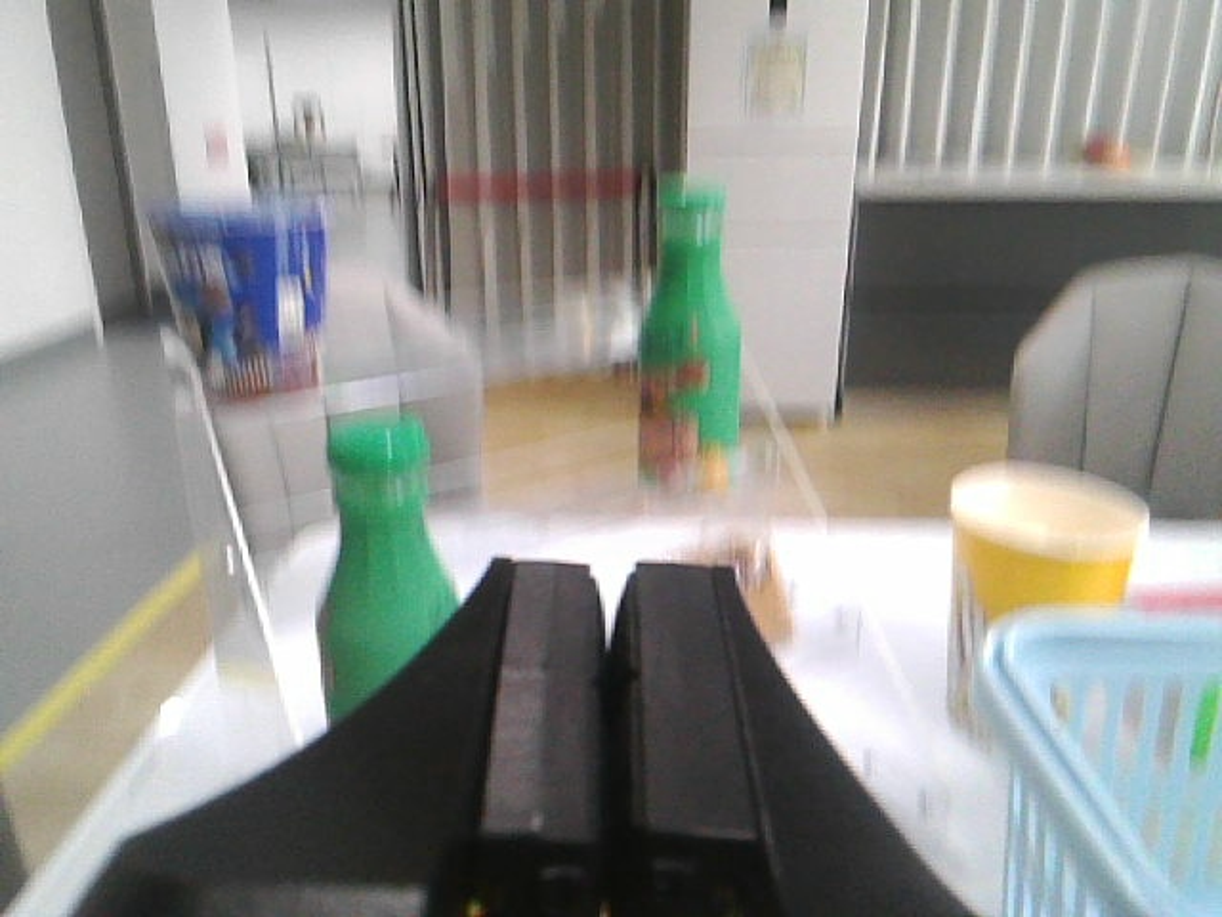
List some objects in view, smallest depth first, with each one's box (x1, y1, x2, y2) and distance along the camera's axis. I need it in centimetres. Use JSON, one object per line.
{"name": "green bottle", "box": [319, 418, 458, 722], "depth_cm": 41.0}
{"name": "blue box", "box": [149, 201, 327, 397], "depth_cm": 47.8}
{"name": "light blue plastic basket", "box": [978, 615, 1222, 917], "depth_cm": 48.5}
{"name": "green bottle", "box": [640, 176, 741, 489], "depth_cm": 55.9}
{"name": "yellow cup", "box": [949, 462, 1149, 734], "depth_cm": 60.0}

